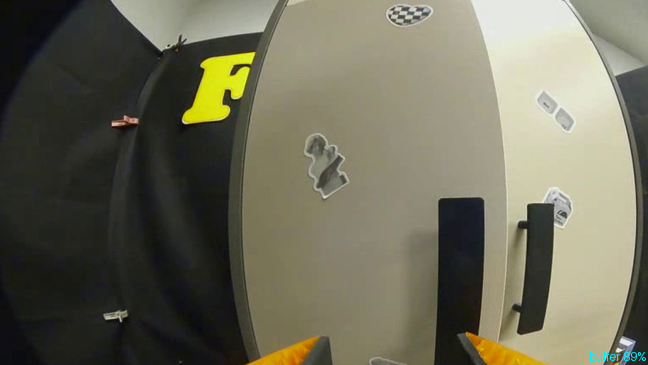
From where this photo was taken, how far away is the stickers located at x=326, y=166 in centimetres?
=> 25.3
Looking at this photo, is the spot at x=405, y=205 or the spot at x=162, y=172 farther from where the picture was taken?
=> spot at x=162, y=172
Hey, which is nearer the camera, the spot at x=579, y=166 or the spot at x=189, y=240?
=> spot at x=579, y=166
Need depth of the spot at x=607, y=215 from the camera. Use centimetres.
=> 20.2
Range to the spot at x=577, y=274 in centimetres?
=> 20.0
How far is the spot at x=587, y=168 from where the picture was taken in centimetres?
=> 22.0
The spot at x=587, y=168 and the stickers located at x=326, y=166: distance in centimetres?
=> 32.1
